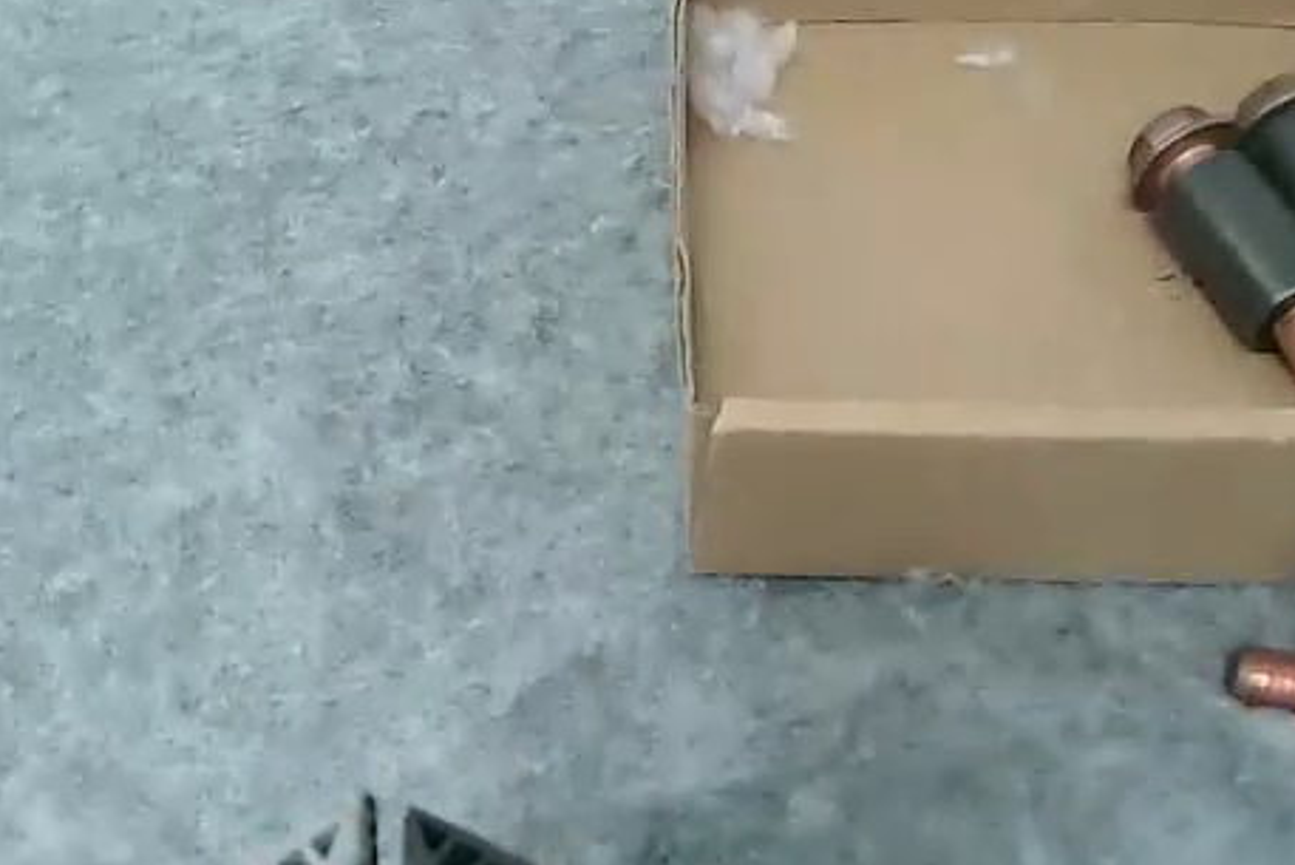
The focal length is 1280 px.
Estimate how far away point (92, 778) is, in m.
0.201
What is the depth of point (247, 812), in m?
0.196
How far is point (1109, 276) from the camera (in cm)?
23.9
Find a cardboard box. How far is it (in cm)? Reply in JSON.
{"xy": [956, 370], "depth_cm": 22.9}
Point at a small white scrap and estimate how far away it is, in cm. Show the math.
Pixel: (735, 49)
Opposite edges: (689, 70), (776, 76)
Size in the image = √((776 − 689)² + (76 − 70)²) = 87 px
Physical size ≈ 1.8 cm
Depth = focal length × physical size / size in the image = 1280 × 1.8 / 87 = 26.5 cm
